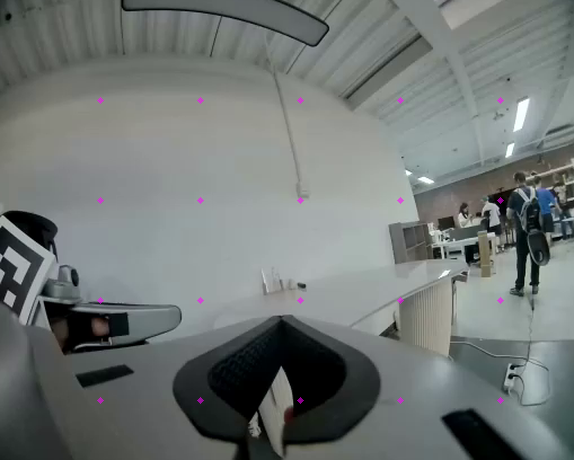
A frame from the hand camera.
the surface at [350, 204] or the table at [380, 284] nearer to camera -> Looking at the surface at [350, 204] and the table at [380, 284], what sits nearer the lens is the table at [380, 284].
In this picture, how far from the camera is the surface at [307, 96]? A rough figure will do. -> The estimated depth of the surface at [307, 96] from the camera is 1300 mm.
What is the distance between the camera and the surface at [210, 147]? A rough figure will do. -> The range from the camera to the surface at [210, 147] is 832 mm.
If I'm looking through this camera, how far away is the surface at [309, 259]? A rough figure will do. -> The z-distance from the camera to the surface at [309, 259] is 1005 mm.
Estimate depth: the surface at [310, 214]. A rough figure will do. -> The surface at [310, 214] appears at a camera distance of 1066 mm.
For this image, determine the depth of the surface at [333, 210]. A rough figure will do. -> In camera coordinates, the surface at [333, 210] has a depth of 1170 mm.
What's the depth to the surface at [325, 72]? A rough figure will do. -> The camera depth at the surface at [325, 72] is 1264 mm.
